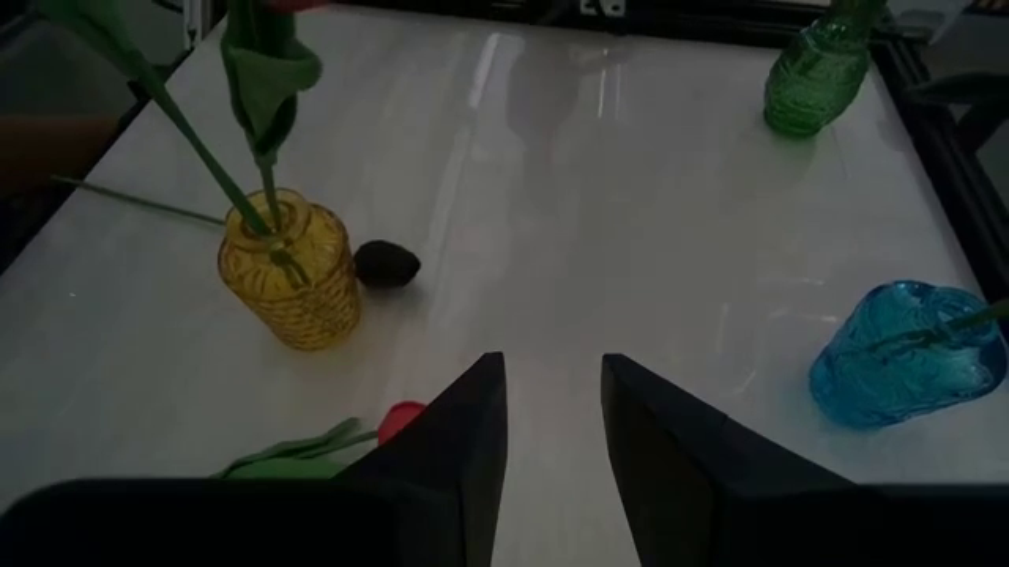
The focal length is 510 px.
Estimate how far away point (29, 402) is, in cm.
31.3
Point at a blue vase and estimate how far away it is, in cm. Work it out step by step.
Position in the image: (880, 383)
Edge pixels: (882, 285), (922, 413)
Size in the image = √((922 - 882)² + (413 - 285)²) = 134 px
Physical size ≈ 7.0 cm
Depth = focal length · physical size / size in the image = 510 · 7.0 / 134 = 26.6 cm
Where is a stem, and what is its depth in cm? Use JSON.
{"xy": [85, 186], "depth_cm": 41.3}
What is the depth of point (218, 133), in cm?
45.8
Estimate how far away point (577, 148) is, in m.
0.460
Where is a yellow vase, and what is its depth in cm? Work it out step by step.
Position in the image: (286, 270)
Edge pixels: (251, 309), (339, 221)
Size in the image = √((339 - 251)² + (309 - 221)²) = 124 px
Physical size ≈ 6.9 cm
Depth = focal length · physical size / size in the image = 510 · 6.9 / 124 = 28.4 cm
